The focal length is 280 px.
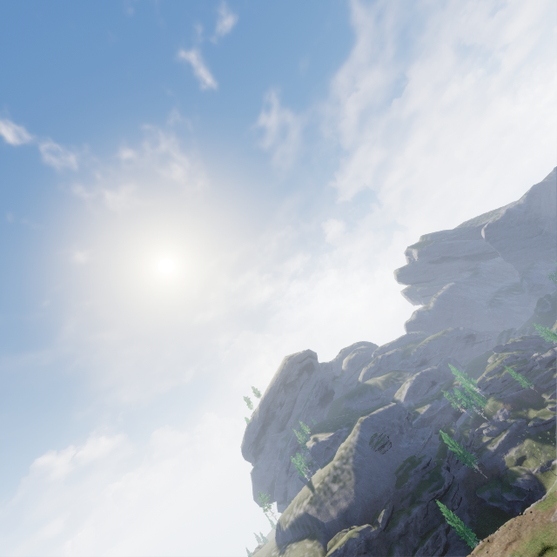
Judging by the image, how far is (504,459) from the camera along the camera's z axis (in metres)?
79.9

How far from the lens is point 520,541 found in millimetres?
35719

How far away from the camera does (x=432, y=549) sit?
226 ft

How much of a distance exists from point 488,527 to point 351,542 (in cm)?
3558

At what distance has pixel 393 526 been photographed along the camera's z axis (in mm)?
73438

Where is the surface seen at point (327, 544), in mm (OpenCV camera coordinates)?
(13342, 72139, 75562)

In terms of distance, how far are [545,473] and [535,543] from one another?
176 feet

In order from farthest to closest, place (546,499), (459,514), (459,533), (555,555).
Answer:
(459,514), (459,533), (546,499), (555,555)

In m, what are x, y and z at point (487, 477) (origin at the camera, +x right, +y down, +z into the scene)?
(59.75, 56.77, 79.50)

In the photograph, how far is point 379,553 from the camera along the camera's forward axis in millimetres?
70500

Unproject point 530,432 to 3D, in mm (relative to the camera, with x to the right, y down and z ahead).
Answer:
(72205, 44271, 79812)

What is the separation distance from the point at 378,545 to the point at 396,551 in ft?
14.2

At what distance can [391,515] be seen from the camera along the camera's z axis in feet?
253

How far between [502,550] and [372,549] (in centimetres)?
4793

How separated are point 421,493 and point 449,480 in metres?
8.45

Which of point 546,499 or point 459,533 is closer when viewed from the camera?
point 546,499

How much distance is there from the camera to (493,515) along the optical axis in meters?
72.4

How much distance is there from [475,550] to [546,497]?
40.7ft

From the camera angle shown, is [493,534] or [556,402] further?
[556,402]

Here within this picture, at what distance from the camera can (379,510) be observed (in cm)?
7894

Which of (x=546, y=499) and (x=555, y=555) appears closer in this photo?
(x=555, y=555)

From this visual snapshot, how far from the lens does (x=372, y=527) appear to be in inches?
2921

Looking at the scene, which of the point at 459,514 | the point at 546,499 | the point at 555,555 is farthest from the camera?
the point at 459,514
